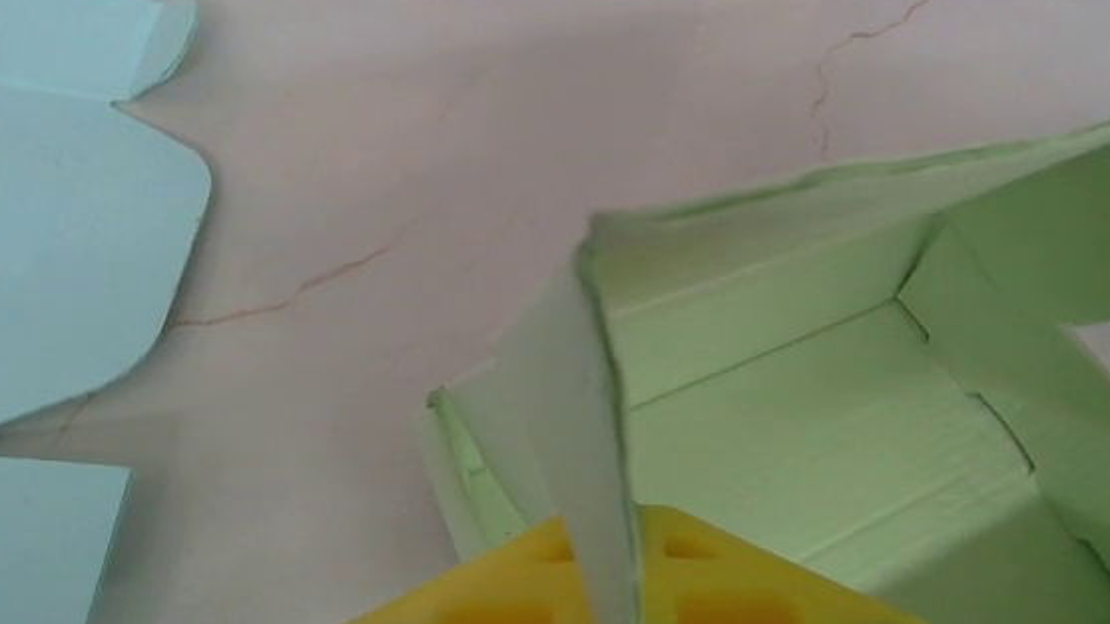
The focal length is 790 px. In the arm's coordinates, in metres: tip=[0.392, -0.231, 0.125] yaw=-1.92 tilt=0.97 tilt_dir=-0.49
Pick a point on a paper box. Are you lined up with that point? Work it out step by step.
Paper box: at (833, 361)
Spot straight below the gripper: (537, 620)
Offset right in the image ≈ 0.081 m
Offset up in the image ≈ 0.069 m
Image right, in the arm's axes = (cos(yaw), sin(yaw)) = (cos(-1.92), sin(-1.92)) = (-0.342, -0.940)
Image up, in the arm's axes = (-sin(yaw), cos(yaw)) = (0.940, -0.342)
Move = offset right × image right + offset up × image up = 0.081 × (-0.342, -0.940) + 0.069 × (0.940, -0.342) = (0.037, -0.100) m
Goal = tip + move = (0.392, -0.231) + (0.037, -0.100) = (0.429, -0.331) m
Length of the move = √(0.037² + (-0.100)²) = 0.107 m
Lined up (within 0.02 m)? 0.107 ≥ 0.02, so no
